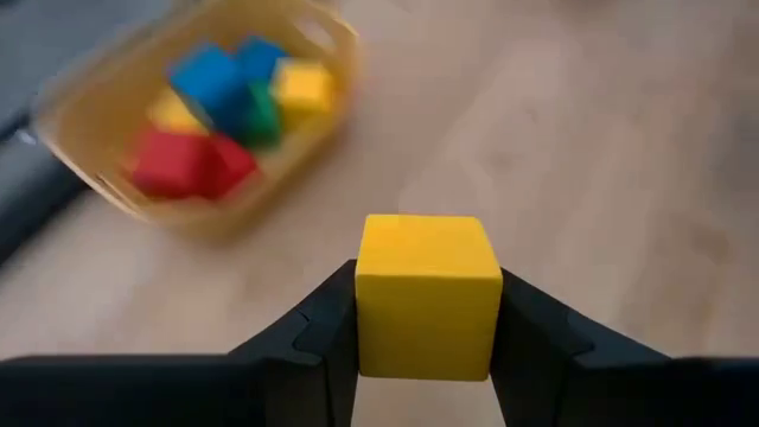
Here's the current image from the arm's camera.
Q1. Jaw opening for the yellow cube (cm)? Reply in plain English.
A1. 3.1 cm wide.

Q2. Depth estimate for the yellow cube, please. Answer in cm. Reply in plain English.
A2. The depth is 8.0 cm.

